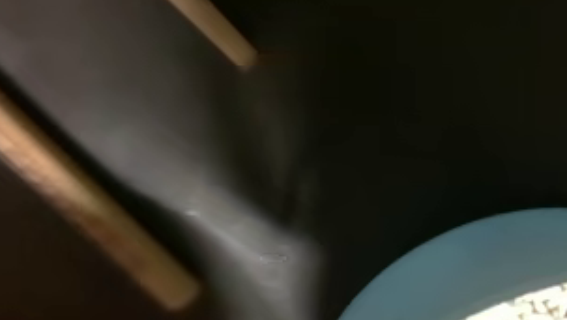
If I drew a straight line from the point at column 483, row 204 to the point at column 496, row 85, how long would it be in centimeters? Tell me briefly.
Answer:
Around 2.5 cm.
Tell me how far into the scene the point at column 304, row 292 sits, measured from the camera. I need it in centimeters. Tell me briefly.
Answer:
Roughly 12.9 cm from the viewpoint.
The point at column 17, row 49 closer than 5 cm to the lens?
Answer:
nope
Can you tell if the point at column 530, row 100 is more than 6.9 cm away from the camera?
Answer:
yep
What's the 3D distance the point at column 304, row 292 to the point at column 124, row 73 in centimeters? Tell me briefly.
Answer:
Around 5.6 cm, point to point.
How far away does the point at column 496, row 85 sit from the point where this was shot in centimeters? Tell me briefly.
Answer:
11.4 cm or so.
